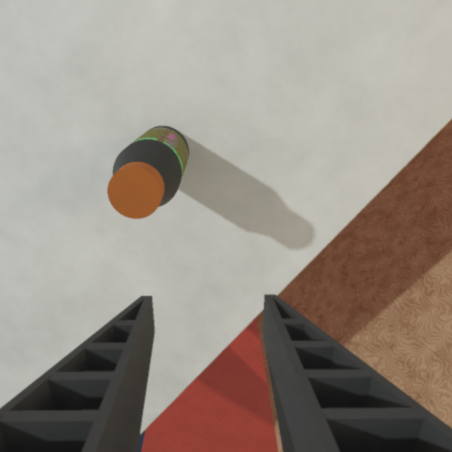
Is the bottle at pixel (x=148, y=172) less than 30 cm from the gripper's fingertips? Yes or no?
Yes
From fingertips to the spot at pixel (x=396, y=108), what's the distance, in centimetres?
The spot at pixel (x=396, y=108) is 27.9 cm away.
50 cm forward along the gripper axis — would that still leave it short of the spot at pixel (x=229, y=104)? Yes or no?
No
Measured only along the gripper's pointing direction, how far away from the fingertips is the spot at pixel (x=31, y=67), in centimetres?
23.8 cm ahead.
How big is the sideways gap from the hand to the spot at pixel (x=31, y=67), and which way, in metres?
From here, 0.141 m to the left.
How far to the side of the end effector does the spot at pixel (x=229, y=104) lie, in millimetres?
It's 19 mm to the right.
